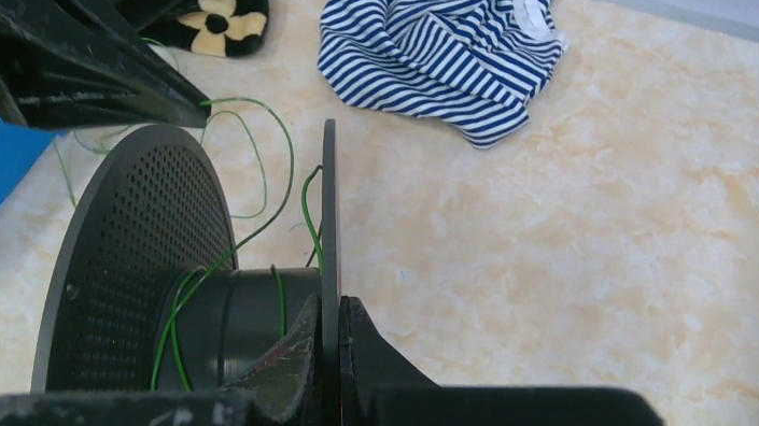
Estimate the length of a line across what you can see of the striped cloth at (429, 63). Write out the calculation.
Actual size ~ 22.2 cm
Endpoints: (318, 63), (556, 63)
Size in the image = 556 - 318 = 238 px
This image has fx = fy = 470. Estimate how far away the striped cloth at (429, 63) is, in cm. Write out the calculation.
Distance = focal length * actual size / size in the image = 470 * 22.2 / 238 = 43.8 cm
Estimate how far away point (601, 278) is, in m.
0.409
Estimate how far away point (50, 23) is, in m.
0.165
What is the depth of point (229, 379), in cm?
16.0
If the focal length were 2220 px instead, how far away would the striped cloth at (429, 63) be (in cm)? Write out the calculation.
Distance = focal length * actual size / size in the image = 2220 * 22.2 / 238 = 207.1 cm
